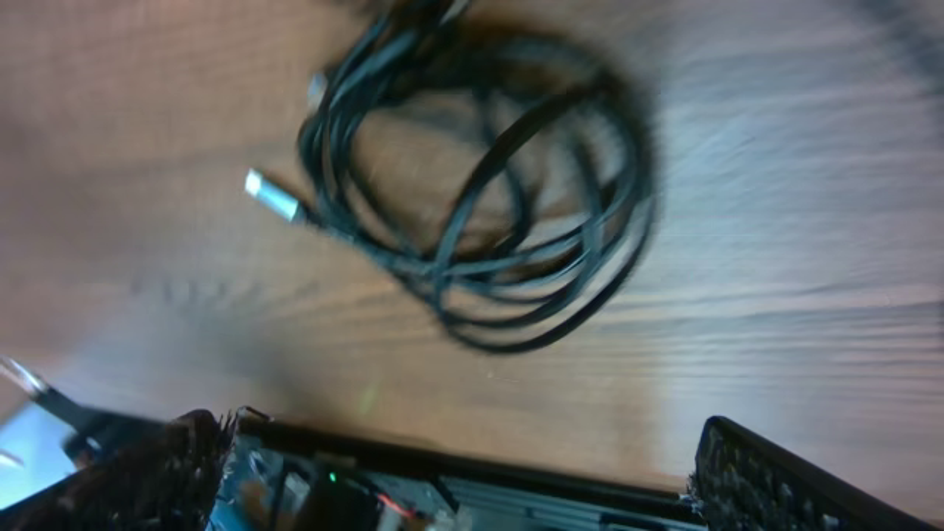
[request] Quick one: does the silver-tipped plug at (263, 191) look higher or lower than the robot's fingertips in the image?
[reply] Higher
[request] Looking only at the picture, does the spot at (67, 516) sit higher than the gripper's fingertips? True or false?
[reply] False
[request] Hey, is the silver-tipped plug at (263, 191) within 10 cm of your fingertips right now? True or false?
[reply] False
